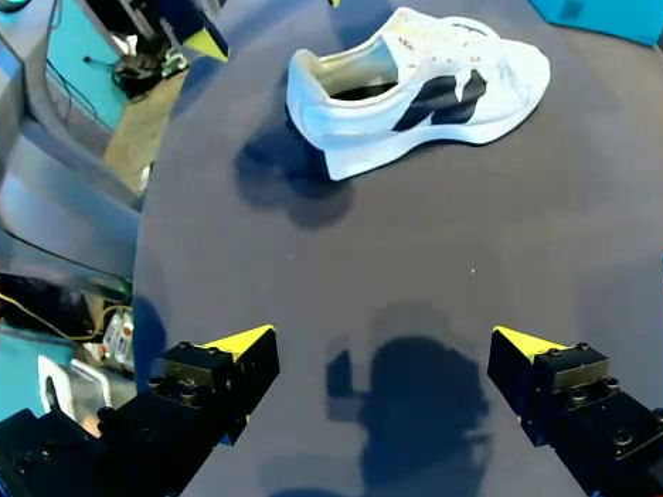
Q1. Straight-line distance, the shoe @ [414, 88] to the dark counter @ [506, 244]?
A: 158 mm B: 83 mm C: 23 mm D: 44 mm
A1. A

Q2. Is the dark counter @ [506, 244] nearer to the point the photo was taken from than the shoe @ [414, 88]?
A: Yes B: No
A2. B

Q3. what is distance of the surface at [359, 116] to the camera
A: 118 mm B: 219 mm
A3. B

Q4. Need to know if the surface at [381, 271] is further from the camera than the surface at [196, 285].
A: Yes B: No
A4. B

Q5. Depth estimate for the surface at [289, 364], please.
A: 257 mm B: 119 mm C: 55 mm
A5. A

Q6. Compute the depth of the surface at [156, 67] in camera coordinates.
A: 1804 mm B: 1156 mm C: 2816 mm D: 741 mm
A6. A

